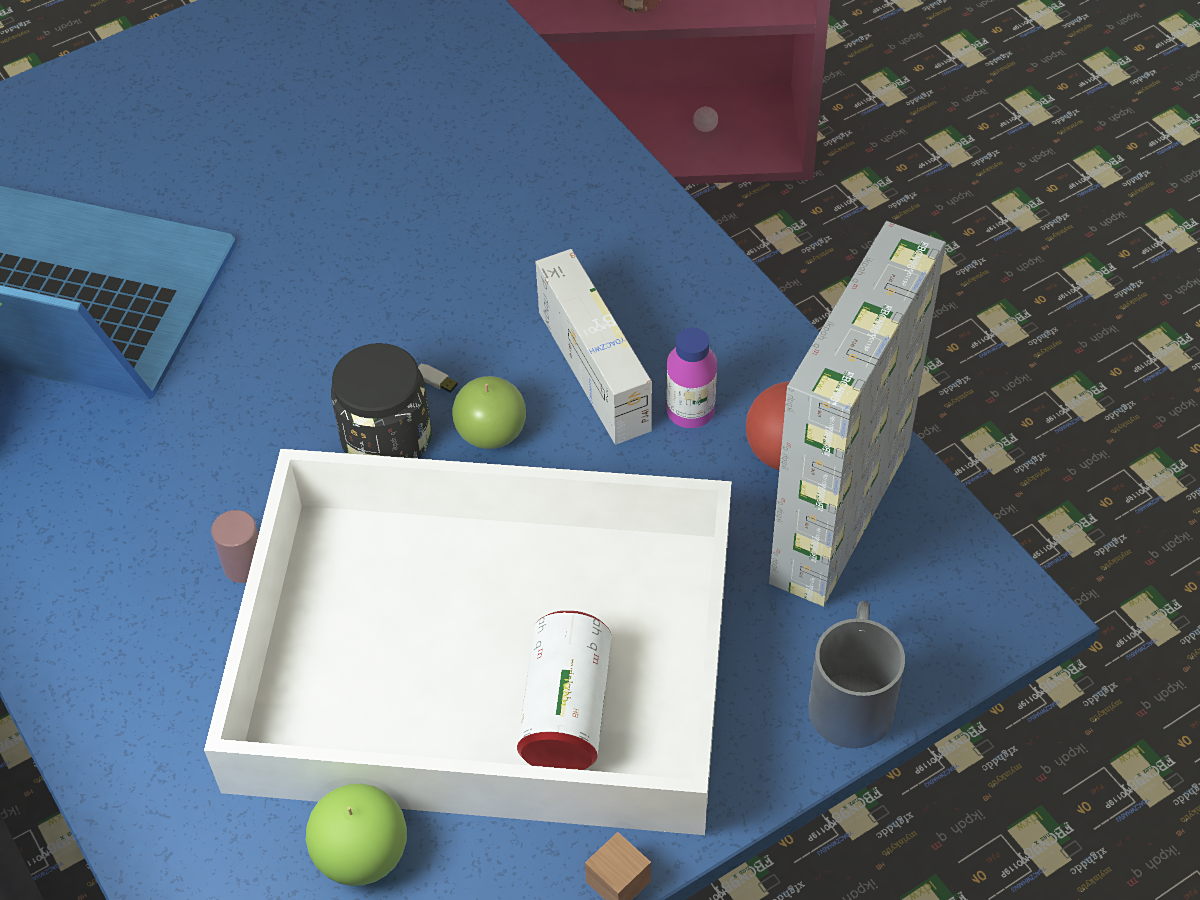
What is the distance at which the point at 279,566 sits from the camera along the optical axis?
1690 millimetres

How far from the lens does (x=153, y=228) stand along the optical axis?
1.957m

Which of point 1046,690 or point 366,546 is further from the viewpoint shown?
point 1046,690

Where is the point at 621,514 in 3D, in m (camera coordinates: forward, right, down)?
(1.715, 0.019, 0.057)

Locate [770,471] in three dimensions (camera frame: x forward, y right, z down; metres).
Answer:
(1.774, 0.157, 0.020)

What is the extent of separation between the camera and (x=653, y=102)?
312.3 centimetres

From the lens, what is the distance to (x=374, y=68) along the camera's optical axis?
211.1 centimetres

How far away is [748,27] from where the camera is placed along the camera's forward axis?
9.130ft

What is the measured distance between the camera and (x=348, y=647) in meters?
1.667

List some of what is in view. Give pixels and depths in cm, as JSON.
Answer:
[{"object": "plug", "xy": [437, 378], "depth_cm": 183.8}, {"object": "cube", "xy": [618, 870], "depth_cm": 150.2}]

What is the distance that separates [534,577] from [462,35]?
725mm

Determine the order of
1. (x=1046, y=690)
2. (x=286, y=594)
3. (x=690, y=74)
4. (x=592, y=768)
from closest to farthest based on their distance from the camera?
1. (x=592, y=768)
2. (x=286, y=594)
3. (x=1046, y=690)
4. (x=690, y=74)

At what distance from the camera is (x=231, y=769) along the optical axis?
1552 millimetres

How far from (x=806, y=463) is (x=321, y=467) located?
0.444m

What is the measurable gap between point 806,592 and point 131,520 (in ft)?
2.018

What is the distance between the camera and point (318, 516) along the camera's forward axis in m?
1.751

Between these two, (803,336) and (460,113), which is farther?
(460,113)

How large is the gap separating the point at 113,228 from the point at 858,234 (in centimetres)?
134.9
